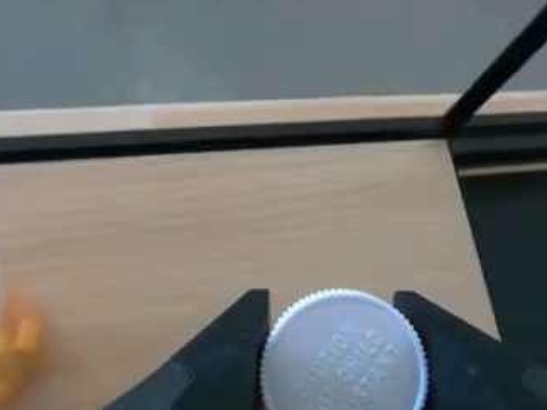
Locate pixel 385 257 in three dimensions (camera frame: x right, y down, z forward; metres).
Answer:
(0.039, 0.018, 0.190)

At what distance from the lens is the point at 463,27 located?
1.42m

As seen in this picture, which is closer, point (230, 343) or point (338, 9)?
point (230, 343)

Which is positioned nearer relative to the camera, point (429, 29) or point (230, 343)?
point (230, 343)

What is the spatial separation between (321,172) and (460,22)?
4.567 feet

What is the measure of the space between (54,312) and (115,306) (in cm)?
1.8

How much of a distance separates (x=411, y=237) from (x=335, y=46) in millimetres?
1202

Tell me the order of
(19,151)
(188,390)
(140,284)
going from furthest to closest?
1. (19,151)
2. (140,284)
3. (188,390)

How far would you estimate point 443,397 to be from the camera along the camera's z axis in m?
0.08

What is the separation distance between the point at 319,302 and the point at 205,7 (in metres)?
1.32

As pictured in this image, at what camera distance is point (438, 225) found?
0.649 ft

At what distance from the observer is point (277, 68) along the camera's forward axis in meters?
1.27

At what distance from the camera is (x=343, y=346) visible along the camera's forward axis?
0.260 ft

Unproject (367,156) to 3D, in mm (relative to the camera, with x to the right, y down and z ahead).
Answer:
(35, -18, 203)

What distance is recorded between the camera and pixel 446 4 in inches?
56.74

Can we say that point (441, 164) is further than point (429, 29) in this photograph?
No

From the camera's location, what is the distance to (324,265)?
0.607ft

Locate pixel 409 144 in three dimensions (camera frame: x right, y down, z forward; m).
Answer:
(0.052, -0.023, 0.209)

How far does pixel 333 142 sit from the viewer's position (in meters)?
0.23

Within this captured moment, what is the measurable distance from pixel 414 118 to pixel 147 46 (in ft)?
3.60

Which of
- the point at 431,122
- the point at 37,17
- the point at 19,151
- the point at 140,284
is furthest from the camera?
the point at 37,17

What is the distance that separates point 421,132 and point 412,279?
0.255 ft

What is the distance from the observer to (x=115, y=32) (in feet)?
4.04
